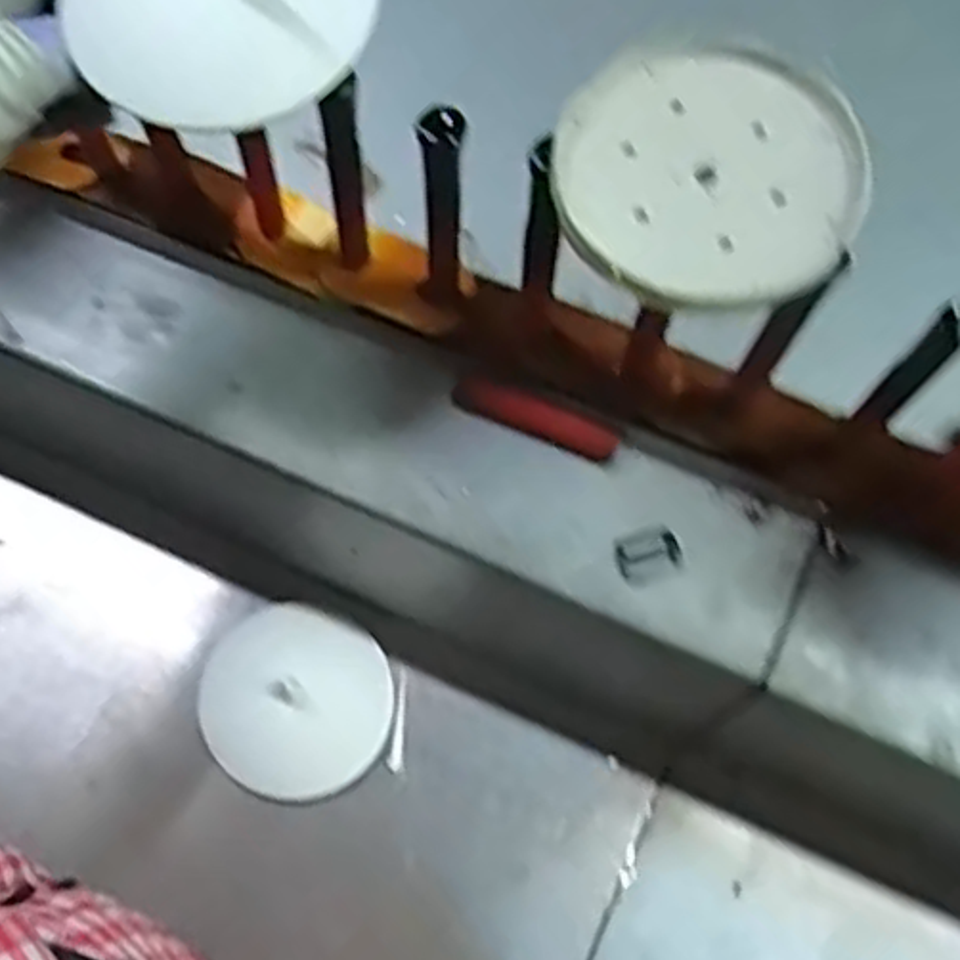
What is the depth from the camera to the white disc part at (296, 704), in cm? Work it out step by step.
Edges: (296, 603), (296, 803)
Real span across the view ~ 13.0 cm
Span in the image = 803 - 603 = 200 px
Focal length ~ 1070 px
Distance = focal length * real span / span in the image = 1070 * 13.0 / 200 = 69.5 cm
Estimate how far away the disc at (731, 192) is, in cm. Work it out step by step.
Edges: (550, 176), (871, 176)
Real span across the view ~ 11.9 cm
Span in the image = 871 - 550 = 321 px
Distance = focal length * real span / span in the image = 1070 * 11.9 / 321 = 39.7 cm
